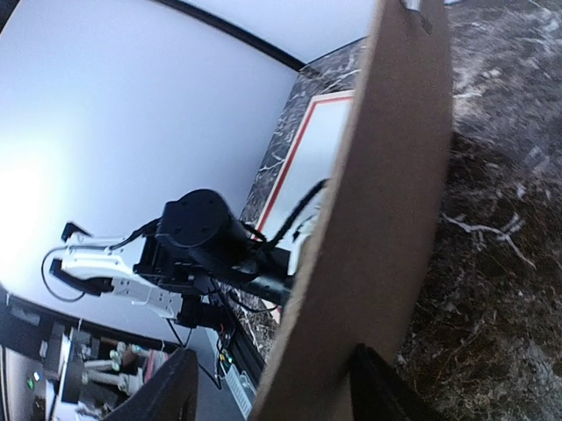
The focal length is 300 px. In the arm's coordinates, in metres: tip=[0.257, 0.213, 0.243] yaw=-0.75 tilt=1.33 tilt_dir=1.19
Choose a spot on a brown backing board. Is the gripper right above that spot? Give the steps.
Brown backing board: at (360, 212)
Going straight down, the gripper lands at: (492, 362)
Error right in the picture ≈ 0.047 m (measured parallel to the ground, though from here the point appears left of the landing spot)
Error up in the picture ≈ 0.035 m
Picture right, in the arm's axes = (cos(yaw), sin(yaw)) = (cos(-0.75), sin(-0.75)) = (0.732, -0.682)
Picture up, in the arm's axes = (-sin(yaw), cos(yaw)) = (0.682, 0.732)
Move = error right × picture right + error up × picture up = 0.047 × (0.732, -0.682) + 0.035 × (0.682, 0.732) = (0.058, -0.006) m
New position = tip + move = (0.257, 0.213) + (0.058, -0.006) = (0.315, 0.207) m
Distance to move = √(0.058² + (-0.006)²) = 0.058 m
Lined up (within 0.02 m)? 0.058 ≥ 0.02, so no
